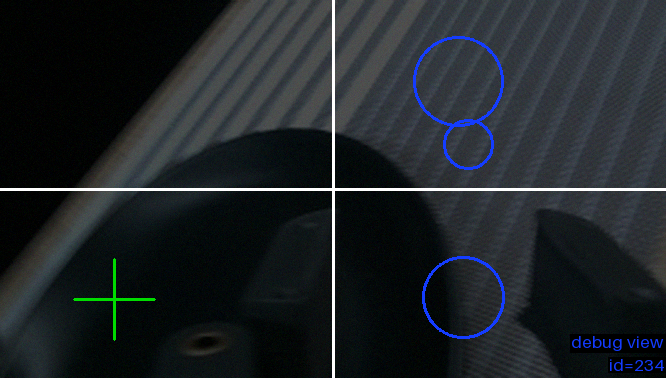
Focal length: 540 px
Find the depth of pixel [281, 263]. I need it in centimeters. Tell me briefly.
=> Somewhere near 8.3cm.
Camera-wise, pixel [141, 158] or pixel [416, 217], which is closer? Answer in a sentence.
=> Pixel [416, 217] is closer to the camera.
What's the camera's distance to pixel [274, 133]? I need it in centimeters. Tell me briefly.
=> Roughly 24.3cm.
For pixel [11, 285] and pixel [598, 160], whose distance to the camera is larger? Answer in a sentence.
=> I'd go with pixel [11, 285].
